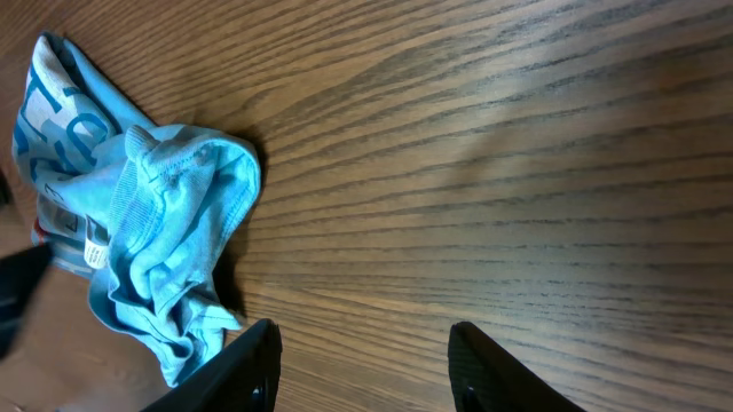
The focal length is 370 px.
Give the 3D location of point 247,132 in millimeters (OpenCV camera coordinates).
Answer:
(-65, -41, 210)

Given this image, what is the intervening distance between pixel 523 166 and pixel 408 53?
0.063 meters

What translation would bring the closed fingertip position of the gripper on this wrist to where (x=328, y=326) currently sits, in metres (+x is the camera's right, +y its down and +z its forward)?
(-0.022, 0.043, 0.141)

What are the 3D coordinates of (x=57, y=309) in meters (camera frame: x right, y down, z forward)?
(-0.456, 0.157, 0.549)

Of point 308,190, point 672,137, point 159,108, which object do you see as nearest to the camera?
point 672,137

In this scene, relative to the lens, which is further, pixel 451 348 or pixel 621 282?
pixel 621 282

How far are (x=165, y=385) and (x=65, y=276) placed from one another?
19.9 centimetres

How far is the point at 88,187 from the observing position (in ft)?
0.857

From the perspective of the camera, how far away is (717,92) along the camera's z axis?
4.18 inches

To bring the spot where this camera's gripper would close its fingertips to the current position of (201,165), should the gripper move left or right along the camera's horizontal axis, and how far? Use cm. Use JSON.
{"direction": "left", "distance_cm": 8.7}

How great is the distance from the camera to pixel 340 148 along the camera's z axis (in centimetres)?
18.1

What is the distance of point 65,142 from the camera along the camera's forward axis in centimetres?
29.0

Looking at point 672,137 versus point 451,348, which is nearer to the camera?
point 451,348

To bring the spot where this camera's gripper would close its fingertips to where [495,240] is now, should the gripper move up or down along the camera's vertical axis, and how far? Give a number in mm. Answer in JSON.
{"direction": "up", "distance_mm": 19}

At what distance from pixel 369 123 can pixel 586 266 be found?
4.18 inches

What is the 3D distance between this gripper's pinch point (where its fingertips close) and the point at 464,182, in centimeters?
8.6

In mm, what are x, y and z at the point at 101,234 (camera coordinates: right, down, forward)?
(-194, 22, 272)

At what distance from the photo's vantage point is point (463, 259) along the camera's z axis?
0.552ft

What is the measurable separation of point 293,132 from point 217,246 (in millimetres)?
92

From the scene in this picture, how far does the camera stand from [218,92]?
21.0 centimetres

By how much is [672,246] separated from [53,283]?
669 mm

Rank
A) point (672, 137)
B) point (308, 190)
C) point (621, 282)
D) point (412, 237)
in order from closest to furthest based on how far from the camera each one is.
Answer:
point (672, 137) < point (621, 282) < point (412, 237) < point (308, 190)

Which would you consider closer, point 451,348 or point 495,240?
point 451,348

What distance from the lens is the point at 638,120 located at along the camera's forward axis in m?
0.118

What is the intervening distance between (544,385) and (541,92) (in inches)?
4.02

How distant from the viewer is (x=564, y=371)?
0.162 m

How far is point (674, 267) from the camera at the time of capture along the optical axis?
0.417ft
